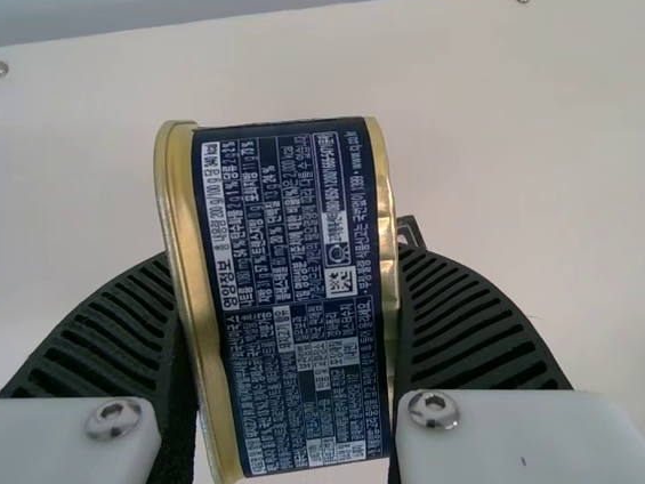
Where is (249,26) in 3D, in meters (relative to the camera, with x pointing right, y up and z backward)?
(-0.058, 0.173, -0.357)

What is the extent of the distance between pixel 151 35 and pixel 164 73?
0.125 feet

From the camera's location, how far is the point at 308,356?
0.327 feet

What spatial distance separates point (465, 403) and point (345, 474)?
21.7 centimetres

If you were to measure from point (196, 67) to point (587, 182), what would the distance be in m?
0.318

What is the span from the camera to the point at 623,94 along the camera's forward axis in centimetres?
38.5

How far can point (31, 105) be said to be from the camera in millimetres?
308

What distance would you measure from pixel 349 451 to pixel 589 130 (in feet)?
1.213

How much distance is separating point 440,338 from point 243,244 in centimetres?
4.4

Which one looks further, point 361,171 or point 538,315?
point 538,315

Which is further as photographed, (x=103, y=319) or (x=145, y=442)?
(x=103, y=319)

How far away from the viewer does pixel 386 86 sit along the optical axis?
13.93 inches

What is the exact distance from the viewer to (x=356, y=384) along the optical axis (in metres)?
0.102

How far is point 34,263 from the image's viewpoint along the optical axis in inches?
10.76

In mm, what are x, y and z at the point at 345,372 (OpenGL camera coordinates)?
(5, -30, -101)

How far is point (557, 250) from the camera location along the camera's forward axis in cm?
32.5

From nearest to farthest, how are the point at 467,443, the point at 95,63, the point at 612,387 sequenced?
the point at 467,443, the point at 612,387, the point at 95,63

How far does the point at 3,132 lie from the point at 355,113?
0.796ft

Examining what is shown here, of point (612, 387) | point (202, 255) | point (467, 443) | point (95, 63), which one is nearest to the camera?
point (467, 443)

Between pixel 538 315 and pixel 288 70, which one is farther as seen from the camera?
pixel 288 70

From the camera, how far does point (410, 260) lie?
0.114 metres

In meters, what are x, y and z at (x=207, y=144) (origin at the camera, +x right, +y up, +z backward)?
(-0.023, 0.020, -0.091)

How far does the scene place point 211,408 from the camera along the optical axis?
3.93 inches
